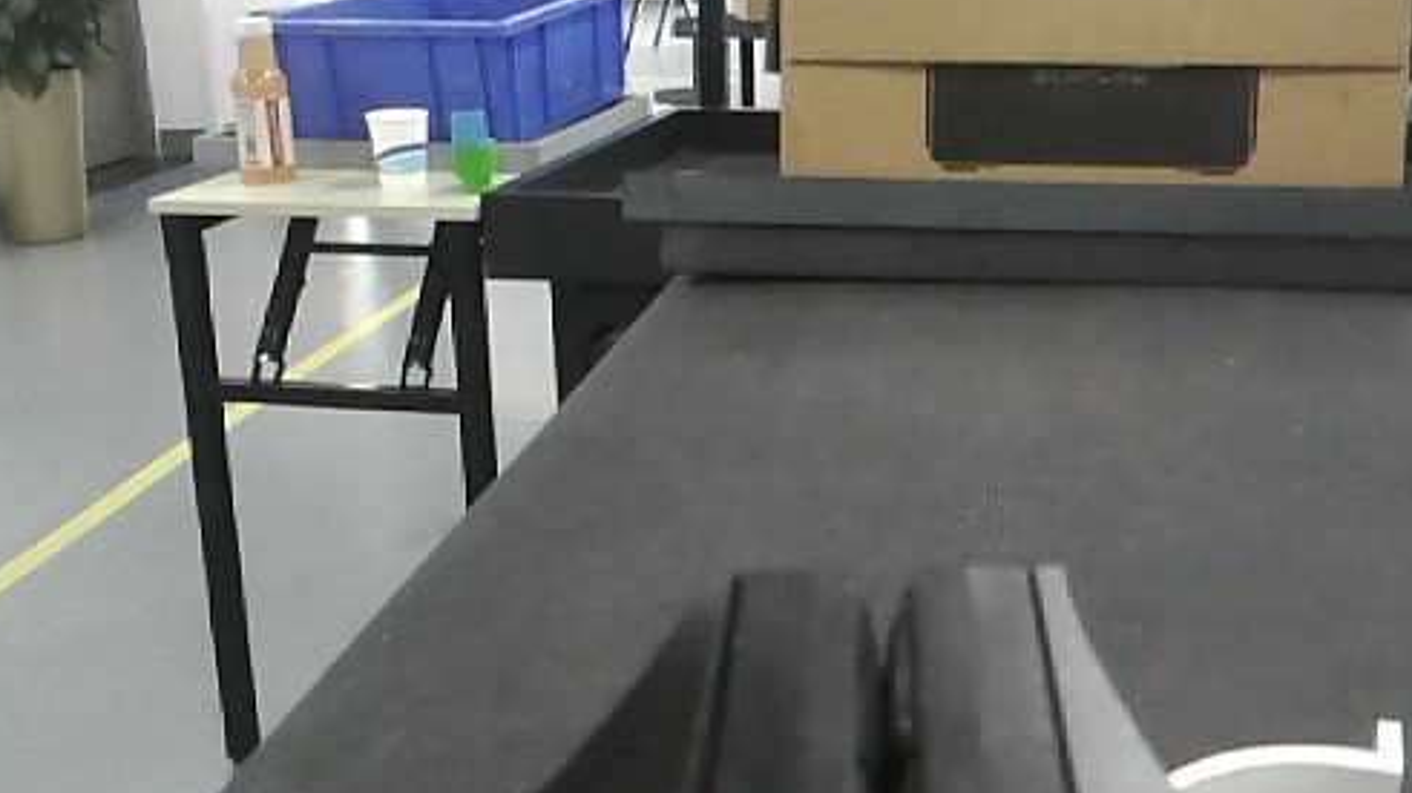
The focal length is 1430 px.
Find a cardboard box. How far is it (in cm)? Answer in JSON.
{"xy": [993, 33], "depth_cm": 105.7}
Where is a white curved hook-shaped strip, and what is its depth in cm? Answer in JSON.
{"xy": [1281, 782], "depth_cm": 45.6}
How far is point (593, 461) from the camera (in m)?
0.769
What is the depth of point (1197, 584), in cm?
62.0
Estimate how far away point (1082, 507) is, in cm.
69.9
